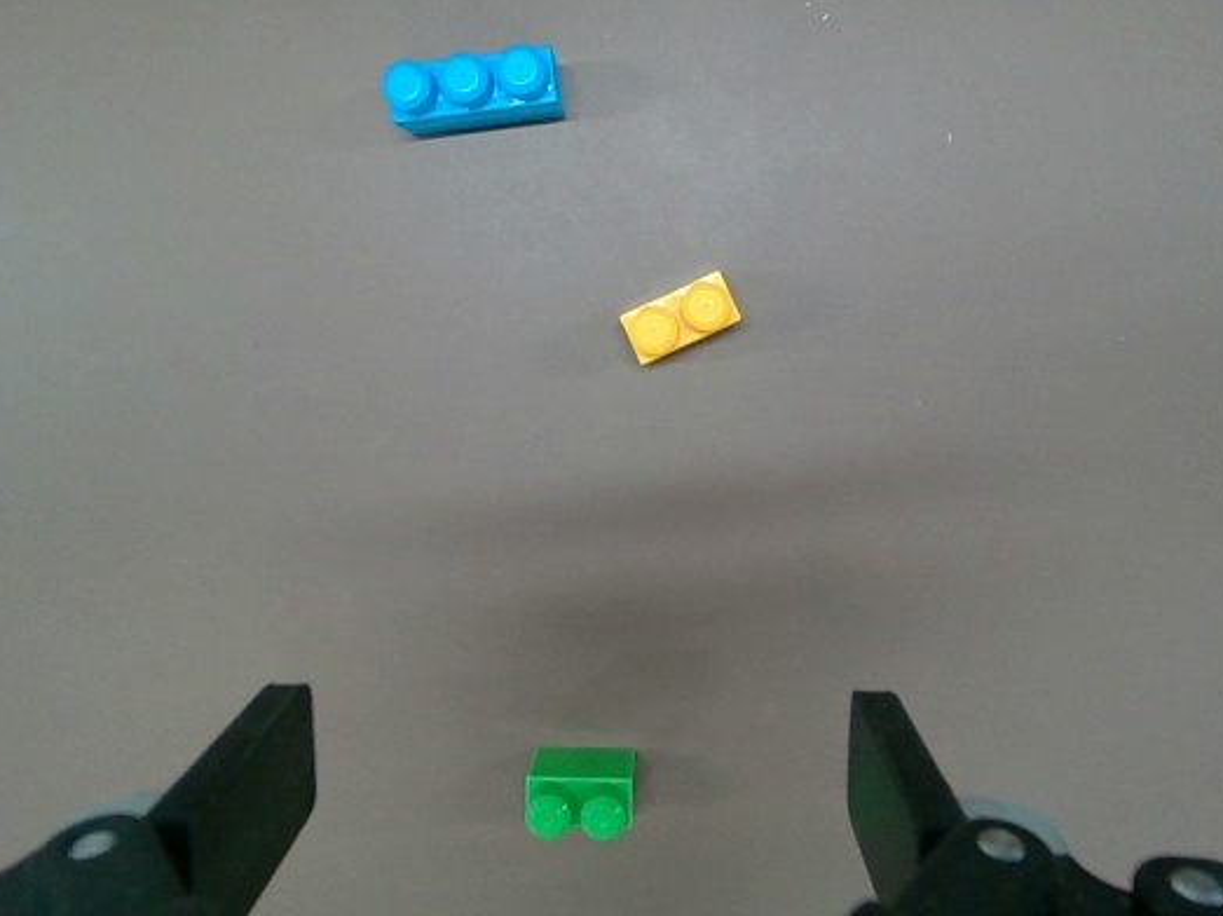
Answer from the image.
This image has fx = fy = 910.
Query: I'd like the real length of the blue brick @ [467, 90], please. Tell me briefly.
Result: Along its longest axis, the blue brick @ [467, 90] measures 9.5 cm.
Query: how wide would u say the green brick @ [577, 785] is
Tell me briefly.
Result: Measured across, the green brick @ [577, 785] comes to 6.2 cm.
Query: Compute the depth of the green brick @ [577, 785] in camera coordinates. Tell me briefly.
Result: In this image, the depth of the green brick @ [577, 785] is roughly 52.7 cm.
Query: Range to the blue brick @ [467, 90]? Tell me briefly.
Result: The z-distance from the camera to the blue brick @ [467, 90] is 49.4 cm.
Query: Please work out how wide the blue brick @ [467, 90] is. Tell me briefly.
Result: Edge to edge, the blue brick @ [467, 90] spans 4.3 cm.
